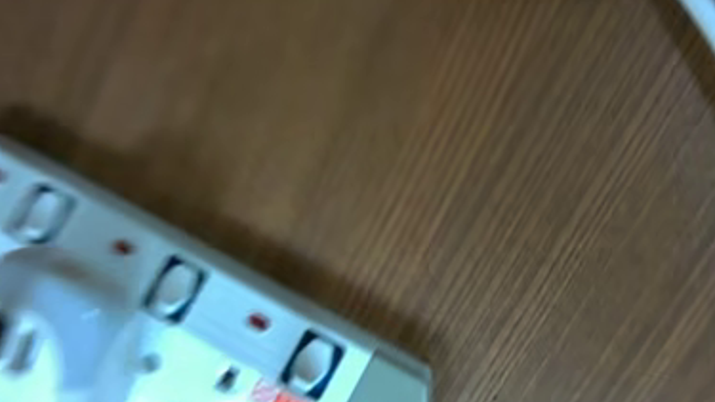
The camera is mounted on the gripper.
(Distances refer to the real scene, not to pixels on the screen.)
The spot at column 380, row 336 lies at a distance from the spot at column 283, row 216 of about 5.7 centimetres.
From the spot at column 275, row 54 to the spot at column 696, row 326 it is 17.7 centimetres.
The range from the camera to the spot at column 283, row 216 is 23.0 centimetres.
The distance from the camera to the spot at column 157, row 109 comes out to 23.7 centimetres.
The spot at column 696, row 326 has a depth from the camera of 20.3 centimetres.
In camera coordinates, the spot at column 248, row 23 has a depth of 22.7 centimetres.
